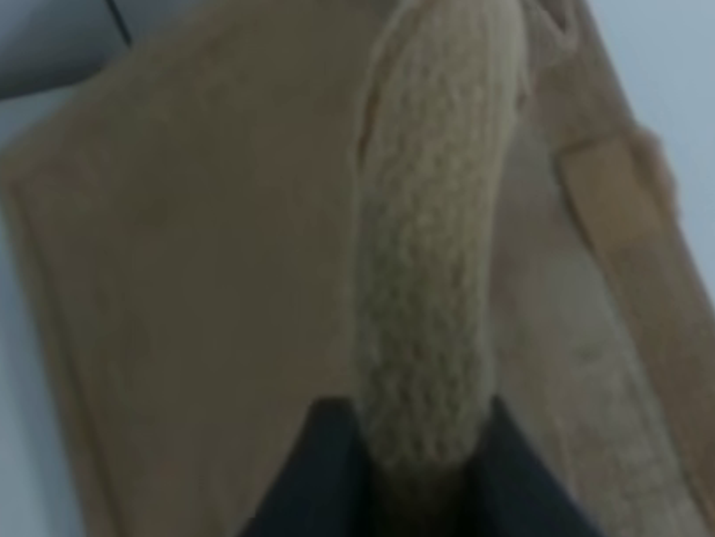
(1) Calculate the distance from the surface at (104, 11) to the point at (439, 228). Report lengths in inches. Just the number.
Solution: 16.7
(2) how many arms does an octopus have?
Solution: eight arms
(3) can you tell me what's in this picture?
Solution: a blurry close-up of a long, fuzzy, knit-looking item held up by dark gripper fingers at the bottom, with a flat brown item on a pale surface behind it.
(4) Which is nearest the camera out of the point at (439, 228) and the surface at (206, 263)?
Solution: point at (439, 228)
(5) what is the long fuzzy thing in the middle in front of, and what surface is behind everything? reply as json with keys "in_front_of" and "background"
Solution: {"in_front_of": "flat brown item", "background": "pale grey-blue surface"}
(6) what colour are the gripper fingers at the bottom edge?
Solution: they're black or very dark grey.
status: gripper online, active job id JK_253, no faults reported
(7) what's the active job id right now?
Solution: it's JK_253
